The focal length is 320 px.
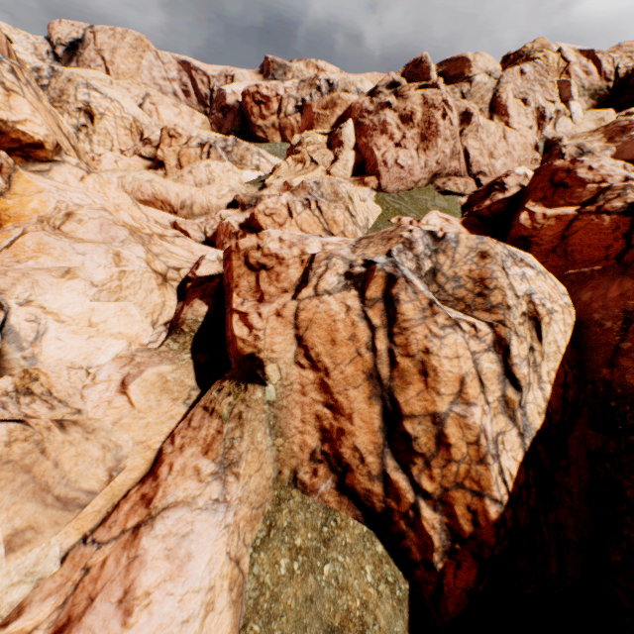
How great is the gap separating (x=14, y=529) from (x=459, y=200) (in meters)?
23.1

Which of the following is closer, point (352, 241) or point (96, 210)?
point (352, 241)

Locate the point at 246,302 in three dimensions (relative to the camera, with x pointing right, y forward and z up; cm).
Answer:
(-231, 1034, 47)

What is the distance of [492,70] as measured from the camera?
2189 centimetres

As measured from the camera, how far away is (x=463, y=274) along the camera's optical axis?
9586mm

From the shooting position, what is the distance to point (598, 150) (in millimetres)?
23938

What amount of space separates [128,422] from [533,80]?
3539cm

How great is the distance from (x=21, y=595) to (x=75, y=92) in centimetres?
5596

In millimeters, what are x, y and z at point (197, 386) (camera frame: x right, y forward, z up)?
(-3907, 10375, -2286)

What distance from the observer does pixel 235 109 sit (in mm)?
76500

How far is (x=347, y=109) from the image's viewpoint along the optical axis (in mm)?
23234

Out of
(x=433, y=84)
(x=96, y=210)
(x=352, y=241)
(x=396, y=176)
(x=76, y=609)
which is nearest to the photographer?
(x=76, y=609)

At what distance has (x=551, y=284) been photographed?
10.5 m

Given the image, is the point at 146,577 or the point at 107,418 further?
the point at 107,418

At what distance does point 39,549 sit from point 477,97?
100 ft

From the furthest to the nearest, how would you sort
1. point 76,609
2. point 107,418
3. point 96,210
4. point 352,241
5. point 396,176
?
1. point 396,176
2. point 96,210
3. point 352,241
4. point 107,418
5. point 76,609

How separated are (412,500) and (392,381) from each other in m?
2.99

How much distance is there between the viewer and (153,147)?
39156 millimetres

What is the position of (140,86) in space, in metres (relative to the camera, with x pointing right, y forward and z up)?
(-34.25, 61.41, 44.62)

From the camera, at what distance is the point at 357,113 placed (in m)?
22.4

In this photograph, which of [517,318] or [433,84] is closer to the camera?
[517,318]

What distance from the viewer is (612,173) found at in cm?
1387

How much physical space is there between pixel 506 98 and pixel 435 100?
20.7ft
